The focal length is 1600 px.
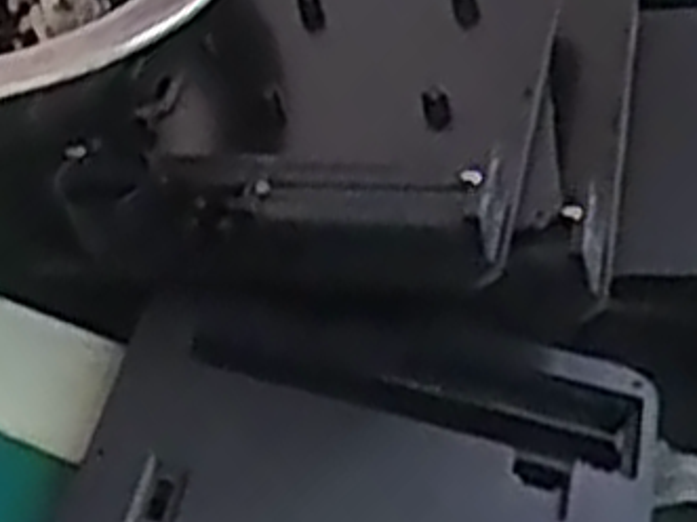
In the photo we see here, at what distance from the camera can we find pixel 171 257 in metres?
0.351

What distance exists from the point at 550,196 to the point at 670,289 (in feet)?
0.119

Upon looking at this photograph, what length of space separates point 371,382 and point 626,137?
0.330 feet

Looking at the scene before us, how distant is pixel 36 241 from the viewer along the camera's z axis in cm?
36.5

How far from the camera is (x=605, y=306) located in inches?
14.50

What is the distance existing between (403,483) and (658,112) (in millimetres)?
135

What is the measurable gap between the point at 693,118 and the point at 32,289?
17.0 centimetres

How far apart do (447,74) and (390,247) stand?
3.24 inches

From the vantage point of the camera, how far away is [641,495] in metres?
0.345

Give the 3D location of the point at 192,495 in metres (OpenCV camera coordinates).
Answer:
(-0.031, 0.047, 0.318)

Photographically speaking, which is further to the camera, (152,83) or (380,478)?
(152,83)

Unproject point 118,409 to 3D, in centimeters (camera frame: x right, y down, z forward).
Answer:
(-4.8, 3.1, 33.3)

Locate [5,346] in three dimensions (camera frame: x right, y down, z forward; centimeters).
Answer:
(-8.0, 2.0, 36.8)

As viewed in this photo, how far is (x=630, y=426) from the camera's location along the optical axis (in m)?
0.357

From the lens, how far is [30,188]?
0.366m

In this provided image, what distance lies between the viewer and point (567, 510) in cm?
33.4

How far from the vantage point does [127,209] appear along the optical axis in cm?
35.5

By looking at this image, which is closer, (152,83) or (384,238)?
(384,238)

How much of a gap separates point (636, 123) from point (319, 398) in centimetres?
11.8

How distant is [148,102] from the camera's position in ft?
1.314
